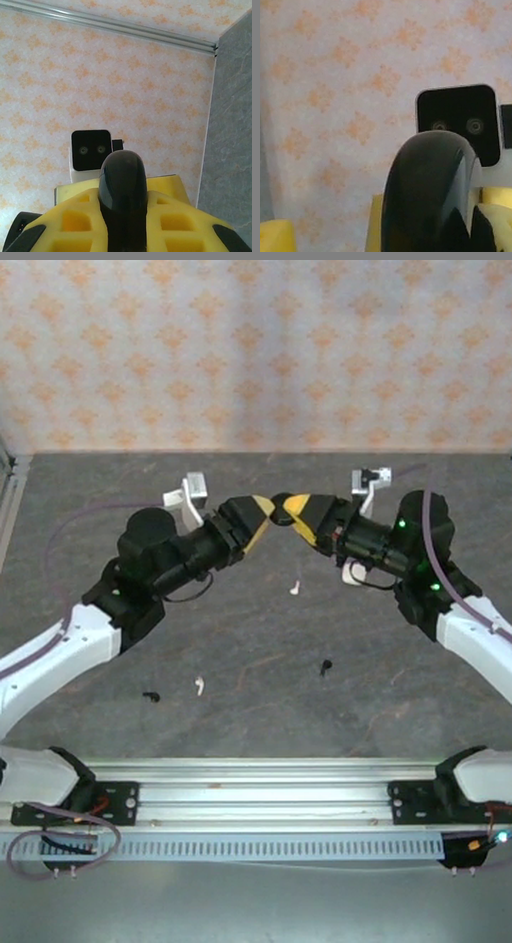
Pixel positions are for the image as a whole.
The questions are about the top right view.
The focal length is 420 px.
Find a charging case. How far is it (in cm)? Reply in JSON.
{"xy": [429, 228], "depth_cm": 8.7}
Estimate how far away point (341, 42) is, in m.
0.770
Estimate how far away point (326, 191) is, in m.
0.726
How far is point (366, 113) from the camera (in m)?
0.735
